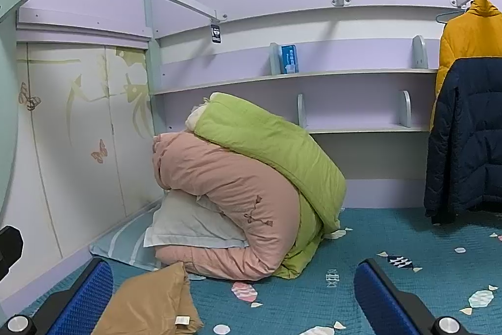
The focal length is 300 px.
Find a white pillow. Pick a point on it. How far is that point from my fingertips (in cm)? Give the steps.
Where the fingertips would meet: at (234, 261), depth ~ 12.9 cm
White pillow: at (183, 221), depth ~ 95.6 cm
Ahead = object depth - fingertip depth = 95.6 - 12.9 = 82.7 cm
Right of the fingertips ~ -15.6 cm
Down from the fingertips ~ 10.5 cm
Total distance = sqrt(ahead**2 + right**2 + down**2) = sqrt(82.7**2 + (-15.6)**2 + 10.5**2) = 84.8 cm
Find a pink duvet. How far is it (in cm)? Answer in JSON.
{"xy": [254, 195], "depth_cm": 86.3}
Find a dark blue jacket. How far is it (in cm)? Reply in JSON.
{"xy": [469, 137], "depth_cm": 77.2}
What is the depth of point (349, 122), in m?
1.200
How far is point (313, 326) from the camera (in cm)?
66.9
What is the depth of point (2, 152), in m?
0.694
